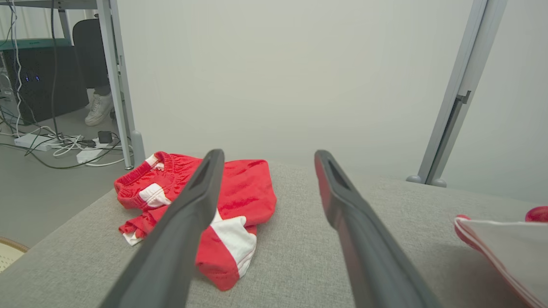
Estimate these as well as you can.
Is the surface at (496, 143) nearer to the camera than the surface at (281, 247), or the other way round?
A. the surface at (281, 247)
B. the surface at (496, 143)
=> A
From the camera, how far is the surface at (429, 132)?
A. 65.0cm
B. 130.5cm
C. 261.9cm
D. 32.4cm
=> A
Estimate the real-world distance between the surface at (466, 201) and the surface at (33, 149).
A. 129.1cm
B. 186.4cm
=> B
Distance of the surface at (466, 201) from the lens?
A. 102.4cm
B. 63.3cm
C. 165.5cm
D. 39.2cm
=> D
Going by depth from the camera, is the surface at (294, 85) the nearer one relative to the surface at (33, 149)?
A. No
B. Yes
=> B
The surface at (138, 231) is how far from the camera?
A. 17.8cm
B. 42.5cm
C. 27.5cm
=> C
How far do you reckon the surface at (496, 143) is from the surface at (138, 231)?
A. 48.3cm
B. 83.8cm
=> B
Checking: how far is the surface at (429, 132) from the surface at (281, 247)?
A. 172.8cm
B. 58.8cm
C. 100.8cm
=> B
